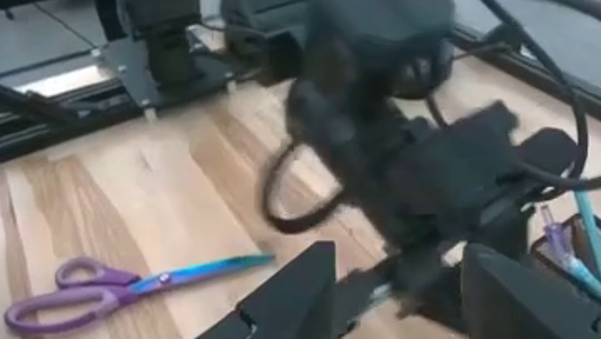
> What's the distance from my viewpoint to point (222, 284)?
about 18.0 inches
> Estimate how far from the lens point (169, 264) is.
about 18.9 inches
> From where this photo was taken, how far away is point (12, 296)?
about 18.5 inches
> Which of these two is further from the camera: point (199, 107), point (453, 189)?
point (199, 107)
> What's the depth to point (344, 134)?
about 11.5 inches
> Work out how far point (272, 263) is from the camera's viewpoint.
about 18.4 inches
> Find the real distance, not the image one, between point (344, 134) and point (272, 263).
about 8.2 inches
